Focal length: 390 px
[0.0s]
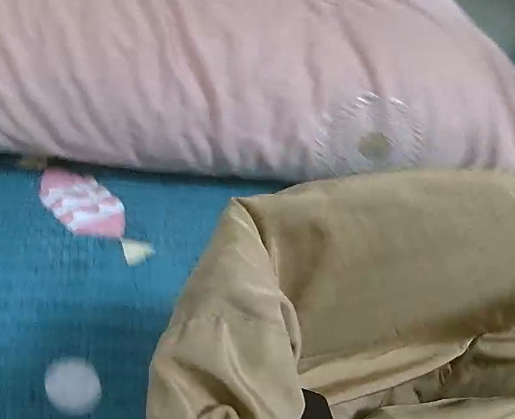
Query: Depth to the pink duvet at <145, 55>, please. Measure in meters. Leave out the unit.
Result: 0.291
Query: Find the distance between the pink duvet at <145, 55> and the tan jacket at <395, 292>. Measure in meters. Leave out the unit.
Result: 0.260
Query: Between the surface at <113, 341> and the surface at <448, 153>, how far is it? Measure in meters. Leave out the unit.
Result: 0.384
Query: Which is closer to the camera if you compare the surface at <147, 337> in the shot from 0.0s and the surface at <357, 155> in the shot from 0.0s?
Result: surface at <147, 337> in the shot from 0.0s
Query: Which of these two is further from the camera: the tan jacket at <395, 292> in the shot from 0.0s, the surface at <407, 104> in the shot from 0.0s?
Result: surface at <407, 104> in the shot from 0.0s
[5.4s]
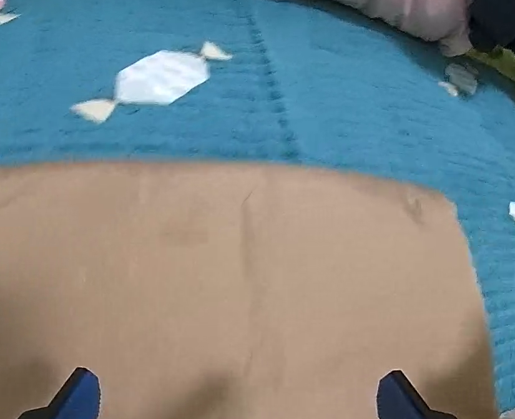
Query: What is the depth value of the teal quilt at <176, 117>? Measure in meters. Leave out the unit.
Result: 0.325
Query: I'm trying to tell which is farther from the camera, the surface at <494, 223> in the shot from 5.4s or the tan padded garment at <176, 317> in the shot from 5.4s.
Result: surface at <494, 223> in the shot from 5.4s
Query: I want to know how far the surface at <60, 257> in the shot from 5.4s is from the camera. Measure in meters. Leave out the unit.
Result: 0.187
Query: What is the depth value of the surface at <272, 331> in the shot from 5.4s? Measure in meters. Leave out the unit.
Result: 0.202
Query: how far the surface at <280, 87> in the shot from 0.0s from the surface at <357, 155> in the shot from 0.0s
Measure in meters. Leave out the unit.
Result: 0.105
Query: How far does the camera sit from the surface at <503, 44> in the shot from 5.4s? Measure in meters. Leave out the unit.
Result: 0.422
